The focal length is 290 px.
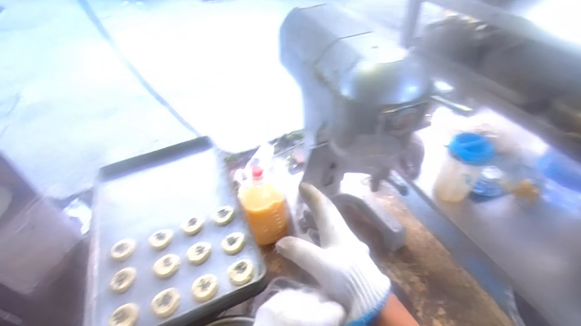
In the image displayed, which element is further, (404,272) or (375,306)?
(404,272)

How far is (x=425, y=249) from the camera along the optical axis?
96.6 cm

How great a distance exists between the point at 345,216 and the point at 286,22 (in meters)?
0.688

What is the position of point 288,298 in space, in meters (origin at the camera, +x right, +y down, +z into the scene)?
(-0.003, 0.157, 0.334)

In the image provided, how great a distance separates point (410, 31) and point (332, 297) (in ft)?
2.738

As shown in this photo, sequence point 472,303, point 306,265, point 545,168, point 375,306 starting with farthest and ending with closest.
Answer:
point 545,168, point 472,303, point 306,265, point 375,306

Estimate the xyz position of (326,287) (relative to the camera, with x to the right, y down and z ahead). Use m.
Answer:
(0.042, 0.147, 0.340)

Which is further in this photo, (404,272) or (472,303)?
(404,272)

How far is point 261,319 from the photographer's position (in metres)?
0.325

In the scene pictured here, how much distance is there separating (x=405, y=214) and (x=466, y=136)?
39.9 centimetres

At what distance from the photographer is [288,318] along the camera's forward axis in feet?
0.998

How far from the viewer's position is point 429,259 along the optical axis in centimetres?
94.6

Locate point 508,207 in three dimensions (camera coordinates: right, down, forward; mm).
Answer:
(688, 141, 915)

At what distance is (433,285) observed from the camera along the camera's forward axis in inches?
35.97

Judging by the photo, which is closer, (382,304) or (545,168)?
(382,304)

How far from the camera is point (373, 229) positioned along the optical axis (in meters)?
1.048

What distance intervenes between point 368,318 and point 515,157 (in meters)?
1.028

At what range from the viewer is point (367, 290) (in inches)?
12.92

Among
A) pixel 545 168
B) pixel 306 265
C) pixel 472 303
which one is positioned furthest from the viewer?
pixel 545 168

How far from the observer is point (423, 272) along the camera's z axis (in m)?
0.940

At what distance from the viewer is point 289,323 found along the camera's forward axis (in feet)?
0.987

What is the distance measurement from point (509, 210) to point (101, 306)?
116.7cm

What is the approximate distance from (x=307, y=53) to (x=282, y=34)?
9.0cm
